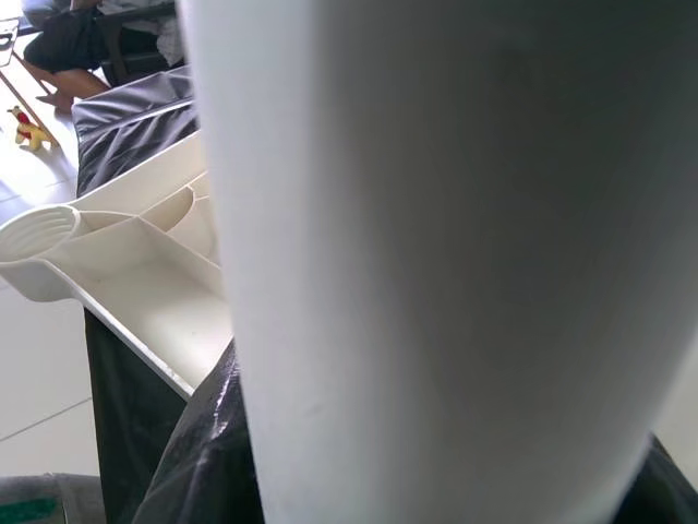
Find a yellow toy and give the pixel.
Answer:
(27, 130)

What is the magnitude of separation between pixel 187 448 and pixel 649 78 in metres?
0.073

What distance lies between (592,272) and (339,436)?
3.8cm

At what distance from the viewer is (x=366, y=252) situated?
0.052 metres

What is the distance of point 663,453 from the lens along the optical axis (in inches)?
2.54

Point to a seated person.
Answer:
(98, 32)

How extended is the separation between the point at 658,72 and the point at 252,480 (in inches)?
2.83

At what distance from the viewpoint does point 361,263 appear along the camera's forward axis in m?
0.053

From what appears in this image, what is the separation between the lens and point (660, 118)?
0.154 ft

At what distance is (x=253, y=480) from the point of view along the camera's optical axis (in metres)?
0.064

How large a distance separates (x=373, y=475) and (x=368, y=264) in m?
0.031

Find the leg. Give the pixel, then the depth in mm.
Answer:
[458,262], 50 mm

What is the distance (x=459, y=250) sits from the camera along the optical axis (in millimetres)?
49

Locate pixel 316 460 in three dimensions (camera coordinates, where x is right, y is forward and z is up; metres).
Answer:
(-0.005, 0.062, -0.029)

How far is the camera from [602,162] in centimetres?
4.7

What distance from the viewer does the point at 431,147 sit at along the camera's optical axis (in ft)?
0.155

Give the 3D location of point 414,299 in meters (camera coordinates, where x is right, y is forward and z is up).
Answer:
(0.008, 0.052, -0.005)
